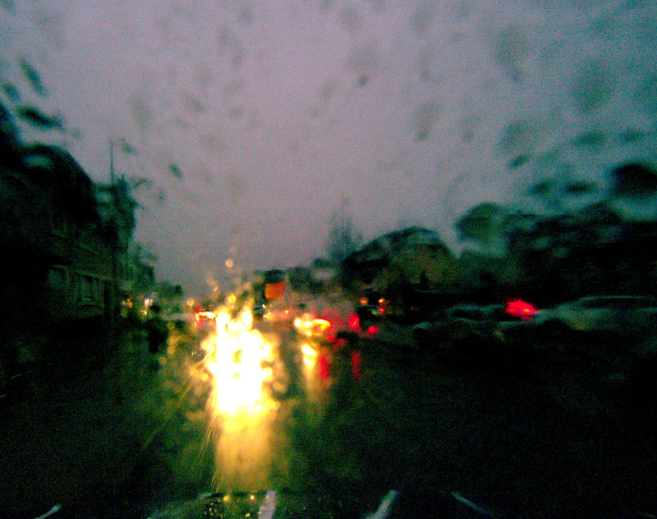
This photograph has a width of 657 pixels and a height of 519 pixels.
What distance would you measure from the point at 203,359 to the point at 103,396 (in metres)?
5.06

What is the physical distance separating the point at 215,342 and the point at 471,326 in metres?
11.2

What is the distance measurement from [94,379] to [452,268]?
4874 centimetres

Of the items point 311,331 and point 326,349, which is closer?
point 326,349

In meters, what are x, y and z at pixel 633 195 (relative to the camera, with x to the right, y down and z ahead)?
(25.00, -4.91, 35.45)

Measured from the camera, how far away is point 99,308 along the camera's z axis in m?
19.6

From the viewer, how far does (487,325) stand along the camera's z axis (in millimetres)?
11032

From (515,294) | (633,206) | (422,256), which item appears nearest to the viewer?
(515,294)

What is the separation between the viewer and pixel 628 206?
114ft

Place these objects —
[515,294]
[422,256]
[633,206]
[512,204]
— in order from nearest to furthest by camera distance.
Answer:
1. [512,204]
2. [515,294]
3. [633,206]
4. [422,256]

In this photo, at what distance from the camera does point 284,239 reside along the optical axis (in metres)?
38.4

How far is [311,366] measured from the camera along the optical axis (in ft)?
30.9

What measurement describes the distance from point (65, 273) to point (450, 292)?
40.1m

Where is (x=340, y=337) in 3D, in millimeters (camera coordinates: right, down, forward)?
(402, 2906, 13281)

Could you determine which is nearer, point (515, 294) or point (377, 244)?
point (515, 294)

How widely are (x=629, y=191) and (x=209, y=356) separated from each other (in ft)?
128

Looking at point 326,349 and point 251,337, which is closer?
point 326,349

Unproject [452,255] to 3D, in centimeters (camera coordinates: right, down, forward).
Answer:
(1597, -18, 5116)

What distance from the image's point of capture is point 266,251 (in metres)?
38.2

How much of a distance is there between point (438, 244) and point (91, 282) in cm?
4194

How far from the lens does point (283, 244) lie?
127ft

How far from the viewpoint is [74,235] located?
1619 cm

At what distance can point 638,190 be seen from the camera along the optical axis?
3550cm
